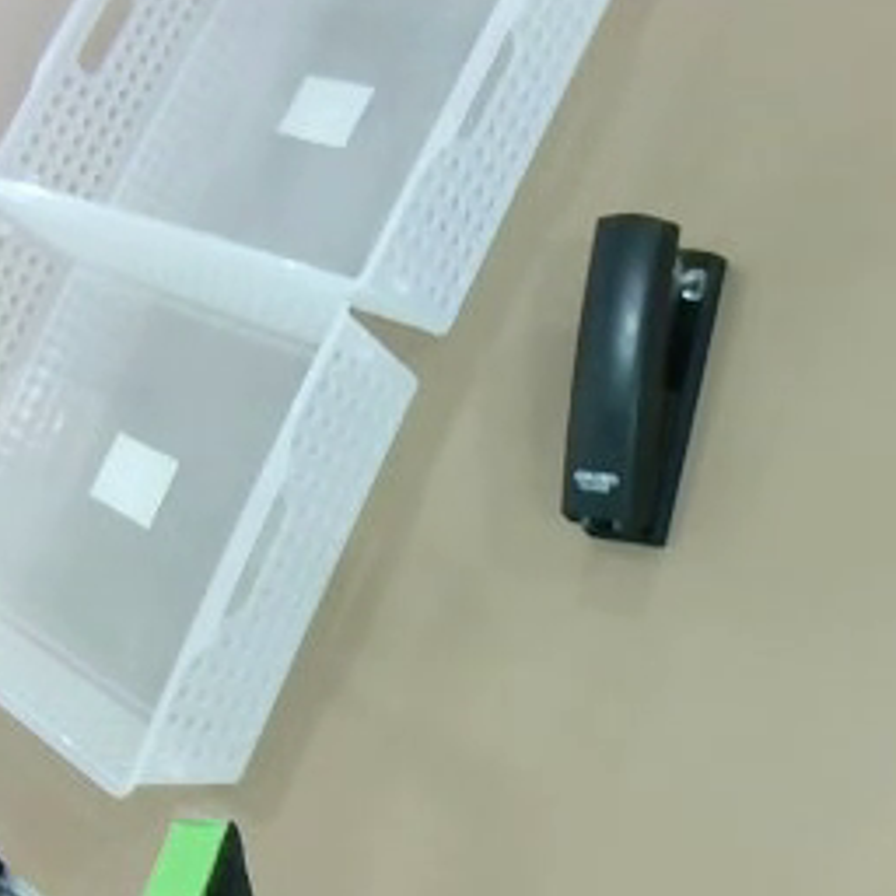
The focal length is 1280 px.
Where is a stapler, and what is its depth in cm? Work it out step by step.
Location: (635, 376)
Opposite edges: (604, 535), (666, 223)
Size in pixels = √((666 − 604)² + (535 − 223)²) = 318 px
Actual size ≈ 11.4 cm
Depth = focal length × actual size / size in pixels = 1280 × 11.4 / 318 = 45.9 cm
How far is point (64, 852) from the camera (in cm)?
56.0
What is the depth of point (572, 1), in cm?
53.4
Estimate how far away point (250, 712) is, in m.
0.514
